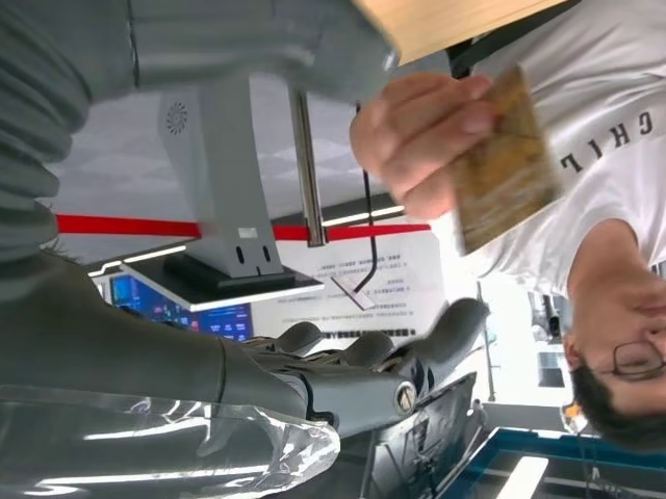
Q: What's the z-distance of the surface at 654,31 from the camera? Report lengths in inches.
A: That's 26.0 in.
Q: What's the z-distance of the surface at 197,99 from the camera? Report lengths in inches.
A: That's 48.0 in.
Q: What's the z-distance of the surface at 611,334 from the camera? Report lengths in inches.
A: That's 23.8 in.
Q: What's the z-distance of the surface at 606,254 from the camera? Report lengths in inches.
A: That's 27.0 in.
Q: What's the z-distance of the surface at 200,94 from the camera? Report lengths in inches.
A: That's 48.1 in.
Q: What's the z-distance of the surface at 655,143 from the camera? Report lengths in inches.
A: That's 27.1 in.
